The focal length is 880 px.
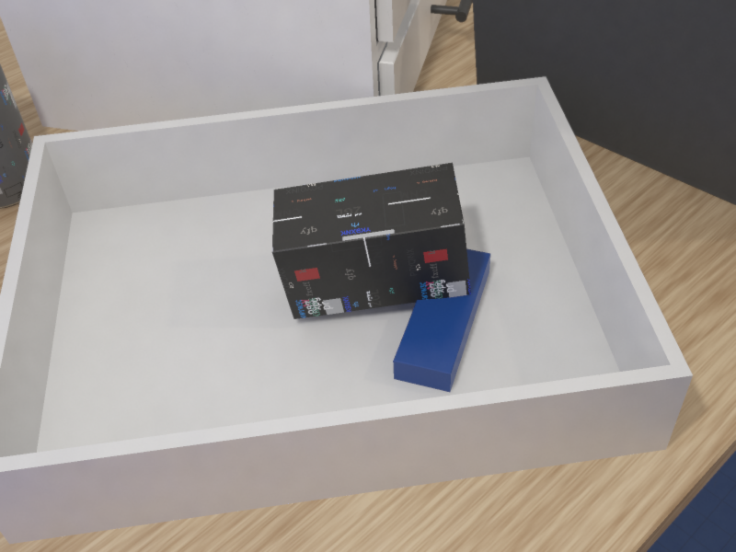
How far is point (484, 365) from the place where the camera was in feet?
1.94

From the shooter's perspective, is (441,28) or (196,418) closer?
(196,418)

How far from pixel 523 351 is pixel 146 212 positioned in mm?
325

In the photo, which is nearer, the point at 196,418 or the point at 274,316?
the point at 196,418

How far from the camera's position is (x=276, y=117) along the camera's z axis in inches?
26.73

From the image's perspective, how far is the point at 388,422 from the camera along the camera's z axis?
483 millimetres

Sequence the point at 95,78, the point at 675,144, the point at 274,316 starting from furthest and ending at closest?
the point at 95,78 → the point at 675,144 → the point at 274,316

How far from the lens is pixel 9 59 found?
89.2 centimetres

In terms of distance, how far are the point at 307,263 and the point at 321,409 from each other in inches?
3.77

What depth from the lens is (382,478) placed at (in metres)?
0.52

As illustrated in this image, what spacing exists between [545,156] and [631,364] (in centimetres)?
20.4

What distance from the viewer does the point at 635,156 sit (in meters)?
0.73

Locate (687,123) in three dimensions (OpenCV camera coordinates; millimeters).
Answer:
(243, -116, 667)

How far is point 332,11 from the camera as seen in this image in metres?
0.65

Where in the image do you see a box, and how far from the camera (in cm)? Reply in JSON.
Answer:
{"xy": [371, 241], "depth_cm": 56.4}

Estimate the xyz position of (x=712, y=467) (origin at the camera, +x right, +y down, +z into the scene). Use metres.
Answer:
(0.212, 0.118, 0.541)

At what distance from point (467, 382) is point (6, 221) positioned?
404mm

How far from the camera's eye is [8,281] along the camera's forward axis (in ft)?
1.85
